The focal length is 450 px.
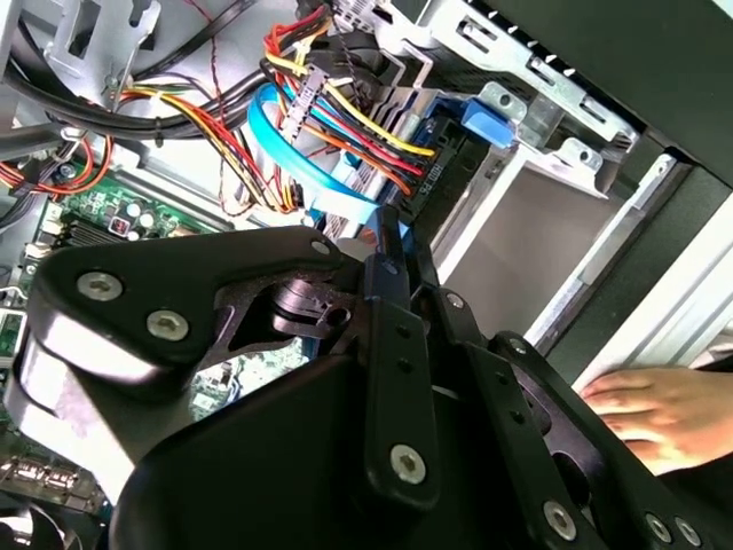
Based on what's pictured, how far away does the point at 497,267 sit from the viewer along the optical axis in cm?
26.1

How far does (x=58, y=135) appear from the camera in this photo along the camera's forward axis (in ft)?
0.813

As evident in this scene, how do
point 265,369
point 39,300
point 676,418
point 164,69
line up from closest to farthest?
point 39,300 < point 164,69 < point 265,369 < point 676,418

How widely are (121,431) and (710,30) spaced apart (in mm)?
181

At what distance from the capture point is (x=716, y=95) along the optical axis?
14.1 cm

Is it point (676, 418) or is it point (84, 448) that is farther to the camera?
point (676, 418)

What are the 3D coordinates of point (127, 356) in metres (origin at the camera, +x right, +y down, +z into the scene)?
(-0.034, 0.012, 0.065)

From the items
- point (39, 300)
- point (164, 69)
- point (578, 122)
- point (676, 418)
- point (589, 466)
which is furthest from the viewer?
point (676, 418)

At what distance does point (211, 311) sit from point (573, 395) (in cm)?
8.7

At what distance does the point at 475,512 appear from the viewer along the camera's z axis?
7.1cm

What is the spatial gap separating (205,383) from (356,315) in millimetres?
281

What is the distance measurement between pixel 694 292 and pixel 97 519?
0.506 meters

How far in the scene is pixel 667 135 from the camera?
0.473ft

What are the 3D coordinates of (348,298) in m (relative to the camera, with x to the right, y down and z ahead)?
(-0.004, 0.006, 0.114)

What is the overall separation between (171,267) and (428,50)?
14.2 centimetres

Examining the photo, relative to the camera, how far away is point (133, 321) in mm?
68

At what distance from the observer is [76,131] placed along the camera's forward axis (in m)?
0.240

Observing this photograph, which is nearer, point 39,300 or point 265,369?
point 39,300

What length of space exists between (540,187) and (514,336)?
0.492 ft

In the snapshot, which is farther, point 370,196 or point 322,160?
point 322,160

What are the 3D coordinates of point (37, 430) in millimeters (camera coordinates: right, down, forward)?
(-57, 28, 78)

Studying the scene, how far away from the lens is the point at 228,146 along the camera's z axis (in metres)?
0.223

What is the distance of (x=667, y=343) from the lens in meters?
0.401
